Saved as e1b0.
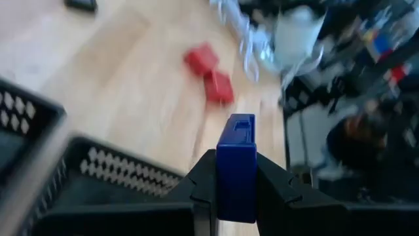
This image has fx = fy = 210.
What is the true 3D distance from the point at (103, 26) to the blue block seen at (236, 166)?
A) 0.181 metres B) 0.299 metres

B

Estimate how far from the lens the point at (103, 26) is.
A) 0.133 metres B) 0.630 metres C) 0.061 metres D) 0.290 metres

D

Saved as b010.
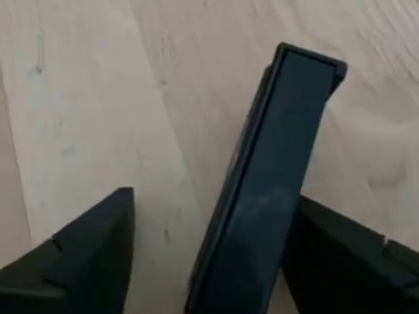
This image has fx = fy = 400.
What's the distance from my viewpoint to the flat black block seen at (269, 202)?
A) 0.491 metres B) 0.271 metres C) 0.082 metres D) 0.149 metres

C

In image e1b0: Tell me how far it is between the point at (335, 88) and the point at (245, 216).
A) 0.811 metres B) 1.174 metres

A

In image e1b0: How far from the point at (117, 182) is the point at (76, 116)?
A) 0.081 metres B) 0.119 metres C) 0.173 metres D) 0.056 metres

A

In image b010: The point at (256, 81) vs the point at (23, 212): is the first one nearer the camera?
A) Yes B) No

B

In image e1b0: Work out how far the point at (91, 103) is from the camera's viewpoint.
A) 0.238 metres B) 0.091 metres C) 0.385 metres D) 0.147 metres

A

